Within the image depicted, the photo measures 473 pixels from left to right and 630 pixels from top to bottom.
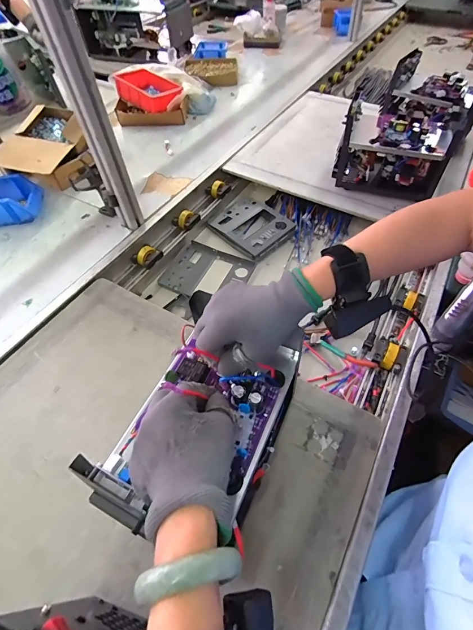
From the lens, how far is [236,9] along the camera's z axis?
1953mm

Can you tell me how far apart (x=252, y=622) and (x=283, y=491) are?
0.24 meters

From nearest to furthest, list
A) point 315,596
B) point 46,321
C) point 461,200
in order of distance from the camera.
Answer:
point 461,200
point 315,596
point 46,321

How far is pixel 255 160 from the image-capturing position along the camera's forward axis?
92.0 cm

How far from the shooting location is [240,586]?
409 millimetres

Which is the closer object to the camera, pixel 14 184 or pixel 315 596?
pixel 315 596

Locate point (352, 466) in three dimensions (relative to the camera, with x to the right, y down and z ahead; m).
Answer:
(0.165, 0.212, 0.478)

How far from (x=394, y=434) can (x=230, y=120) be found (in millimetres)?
1195

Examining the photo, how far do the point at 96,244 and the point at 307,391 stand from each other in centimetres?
56.0

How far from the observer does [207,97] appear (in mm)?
1116

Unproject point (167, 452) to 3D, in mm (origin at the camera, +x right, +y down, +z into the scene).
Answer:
(-54, 109, 279)

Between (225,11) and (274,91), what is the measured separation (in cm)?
110.6

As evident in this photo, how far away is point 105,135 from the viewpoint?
1.984ft

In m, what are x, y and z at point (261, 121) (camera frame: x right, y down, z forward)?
(0.105, -0.779, 1.283)

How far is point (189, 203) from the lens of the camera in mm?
890

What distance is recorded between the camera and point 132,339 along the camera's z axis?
0.62 m

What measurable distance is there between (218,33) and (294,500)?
2.52 metres

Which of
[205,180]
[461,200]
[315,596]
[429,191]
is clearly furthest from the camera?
[205,180]

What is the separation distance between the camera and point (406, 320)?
66.1 centimetres

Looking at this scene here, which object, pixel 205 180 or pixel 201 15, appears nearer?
pixel 205 180

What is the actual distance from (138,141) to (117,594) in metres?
1.06

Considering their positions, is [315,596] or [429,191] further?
[429,191]

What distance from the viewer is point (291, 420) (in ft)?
1.70
